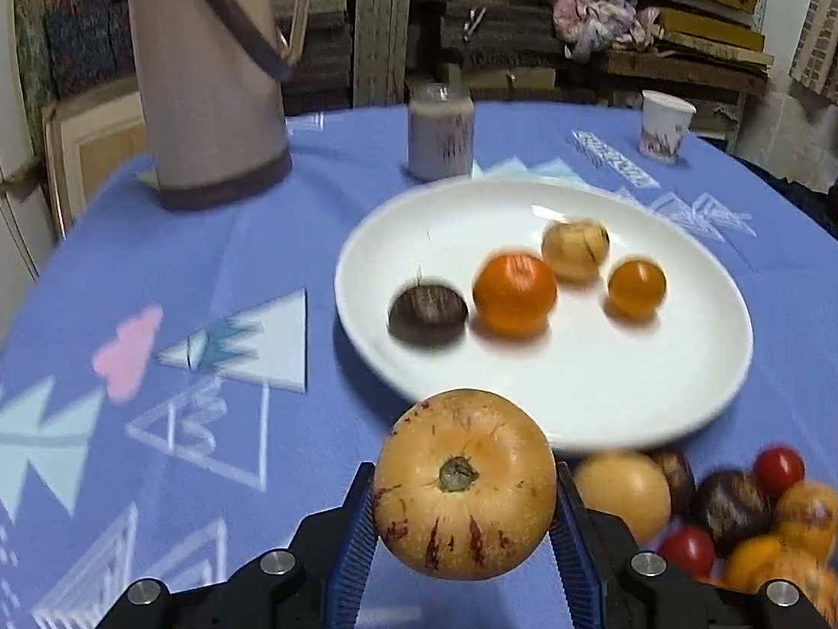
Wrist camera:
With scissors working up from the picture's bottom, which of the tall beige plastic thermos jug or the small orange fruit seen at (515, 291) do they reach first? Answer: The small orange fruit.
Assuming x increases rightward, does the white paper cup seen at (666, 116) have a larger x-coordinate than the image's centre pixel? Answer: Yes.
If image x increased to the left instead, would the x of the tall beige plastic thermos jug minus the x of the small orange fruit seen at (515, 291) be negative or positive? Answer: Positive.
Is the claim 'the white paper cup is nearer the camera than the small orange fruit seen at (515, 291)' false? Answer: Yes.
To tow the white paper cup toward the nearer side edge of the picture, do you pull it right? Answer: Yes.
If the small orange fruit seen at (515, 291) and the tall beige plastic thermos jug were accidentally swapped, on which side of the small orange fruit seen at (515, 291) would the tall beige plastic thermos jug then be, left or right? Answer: Right.
